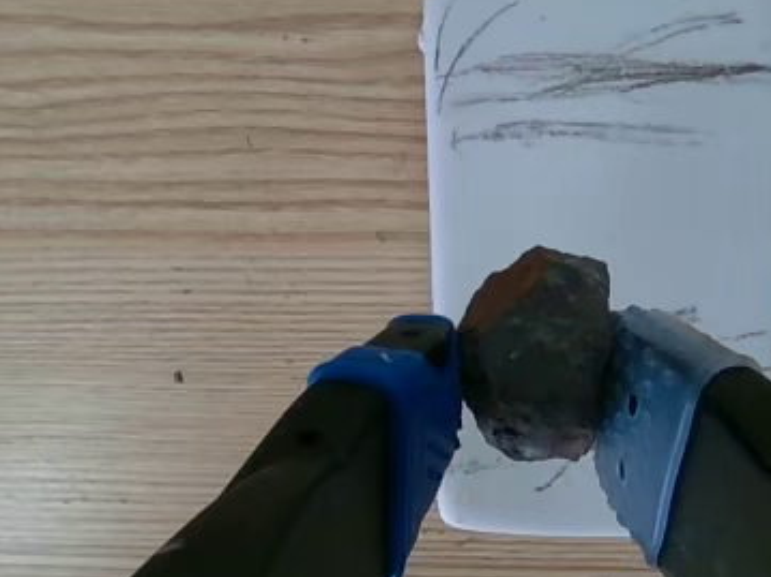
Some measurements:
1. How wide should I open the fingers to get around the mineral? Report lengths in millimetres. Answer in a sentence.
The real width of the mineral is roughly 23 mm.
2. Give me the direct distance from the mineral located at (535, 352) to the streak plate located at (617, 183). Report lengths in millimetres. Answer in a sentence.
Measured in 3D, the distance from the mineral to the streak plate is 37 mm.
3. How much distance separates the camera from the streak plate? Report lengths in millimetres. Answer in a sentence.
From where the picture was taken, the streak plate is about 143 mm away.
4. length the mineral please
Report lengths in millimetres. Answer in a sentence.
Judging from the image, the mineral is about 33 mm long.
